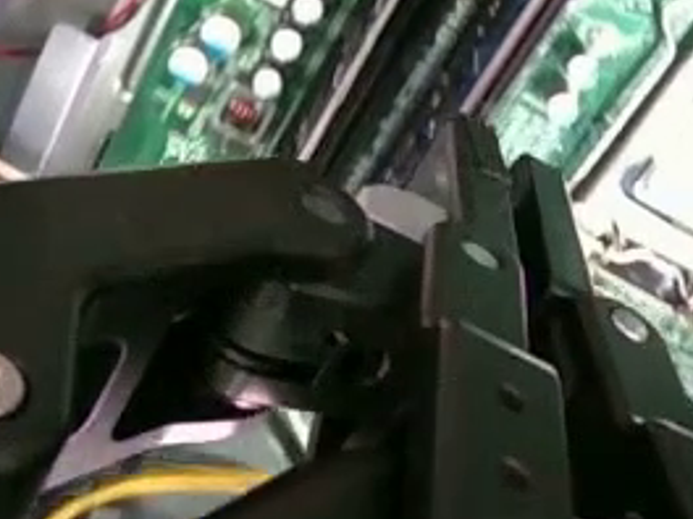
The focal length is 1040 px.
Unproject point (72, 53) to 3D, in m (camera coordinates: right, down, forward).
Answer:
(-0.059, -0.045, 0.229)

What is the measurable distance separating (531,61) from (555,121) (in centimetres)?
1.5

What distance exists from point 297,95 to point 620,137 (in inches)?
2.70

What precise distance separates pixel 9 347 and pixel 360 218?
0.165 feet

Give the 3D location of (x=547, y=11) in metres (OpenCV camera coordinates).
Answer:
(0.040, -0.049, 0.203)

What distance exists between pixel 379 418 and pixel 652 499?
1.24 inches

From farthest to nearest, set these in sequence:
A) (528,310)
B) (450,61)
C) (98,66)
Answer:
(98,66) → (450,61) → (528,310)

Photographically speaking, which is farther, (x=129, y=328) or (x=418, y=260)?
(x=418, y=260)

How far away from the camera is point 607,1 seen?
20.7 centimetres

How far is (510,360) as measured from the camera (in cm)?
10.1

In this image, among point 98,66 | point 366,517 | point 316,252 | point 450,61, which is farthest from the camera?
point 98,66

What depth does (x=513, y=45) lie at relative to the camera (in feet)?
0.68

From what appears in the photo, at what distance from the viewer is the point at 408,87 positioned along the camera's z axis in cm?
21.3

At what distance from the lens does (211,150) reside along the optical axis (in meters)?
0.23

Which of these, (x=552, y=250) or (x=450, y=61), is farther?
(x=450, y=61)

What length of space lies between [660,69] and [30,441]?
0.17 m

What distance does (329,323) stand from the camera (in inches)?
4.43

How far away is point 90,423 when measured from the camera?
100 millimetres

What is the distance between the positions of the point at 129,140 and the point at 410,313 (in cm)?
13.3

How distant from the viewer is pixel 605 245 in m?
0.23

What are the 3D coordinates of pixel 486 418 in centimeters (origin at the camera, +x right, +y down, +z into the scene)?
(1.2, 1.4, 9.0)

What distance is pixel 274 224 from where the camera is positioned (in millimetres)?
110
